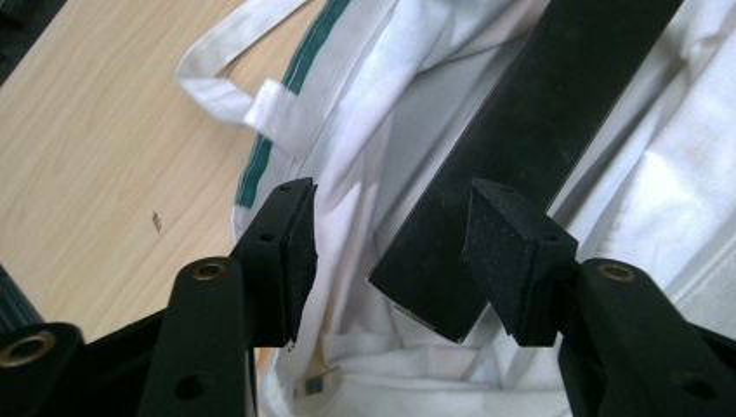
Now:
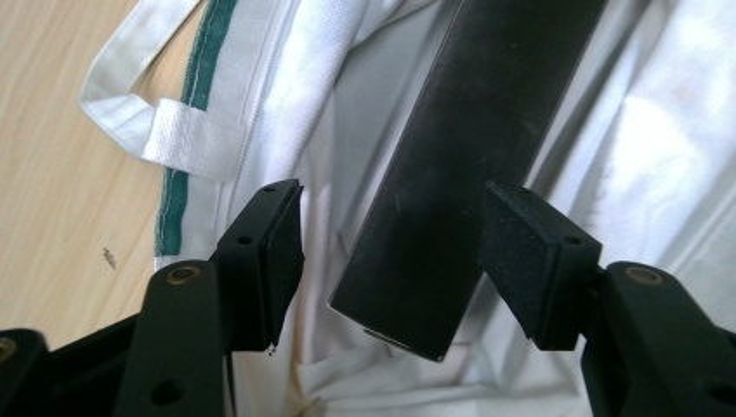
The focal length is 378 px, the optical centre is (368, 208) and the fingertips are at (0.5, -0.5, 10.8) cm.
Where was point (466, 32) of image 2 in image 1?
[520, 71]
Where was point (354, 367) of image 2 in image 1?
[372, 349]
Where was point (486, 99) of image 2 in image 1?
[530, 127]
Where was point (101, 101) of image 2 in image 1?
[196, 80]
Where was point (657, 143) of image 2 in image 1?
[669, 192]
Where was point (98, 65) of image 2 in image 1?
[192, 52]
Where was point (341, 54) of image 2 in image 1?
[410, 75]
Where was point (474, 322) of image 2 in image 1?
[486, 329]
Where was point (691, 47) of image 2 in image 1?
[706, 116]
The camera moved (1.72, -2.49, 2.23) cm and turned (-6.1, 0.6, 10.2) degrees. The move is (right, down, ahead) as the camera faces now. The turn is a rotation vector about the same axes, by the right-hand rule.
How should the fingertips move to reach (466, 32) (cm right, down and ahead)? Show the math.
In image 1: (520, 71)
Lens distortion: small
Without the rotation = (520, 71) rotated by (6.1, -0.6, -10.2) degrees = (491, -2)
Disparity in y = -2 - 32 = -34 px
Pixels from centre = -2 - 208 = -210 px
Depth = (focal length × move down - pixels from centre × move ahead) / disparity = (378 × (-2.49) - (-210) × 2.23) / (-34) = (-941.22 - (-468.3)) / (-34) = -472.92 / (-34) = 13.9 cm
Right of the camera = (x - centre x) × depth / focal length = (466 - 368) × 13.9 / 378 = 3.6 cm
Down from the camera = (y - centre y) × depth / focal length = (32 - 208) × 13.9 / 378 = -6.5 cm
Offset = (right, down, depth) - fingertips = (3.6, -6.5, 13.9) - (0.5, -0.5, 10.8) = (3.1, -6.0, 3.1) cm
Between the fingers? no
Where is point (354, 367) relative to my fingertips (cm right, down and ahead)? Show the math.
In image 1: (372, 349)
Lens distortion: small
Without the rotation = (372, 349) rotated by (6.1, -0.6, -10.2) degrees = (389, 302)
Disparity in y = 302 - 367 = -65 px
Pixels from centre = 302 - 208 = 94 px
Depth = (focal length × move down - pixels from centre × move ahead) / disparity = (378 × (-2.49) - 94 × 2.23) / (-65) = (-941.22 - 209.62) / (-65) = -1150.84 / (-65) = 17.7 cm
Right of the camera = (x - centre x) × depth / focal length = (354 - 368) × 17.7 / 378 = -0.7 cm
Down from the camera = (y - centre y) × depth / focal length = (367 - 208) × 17.7 / 378 = 7.4 cm
Offset = (right, down, depth) - fingertips = (-0.7, 7.4, 17.7) - (0.5, -0.5, 10.8) = (-1.2, 7.9, 6.9) cm
Between the fingers? no
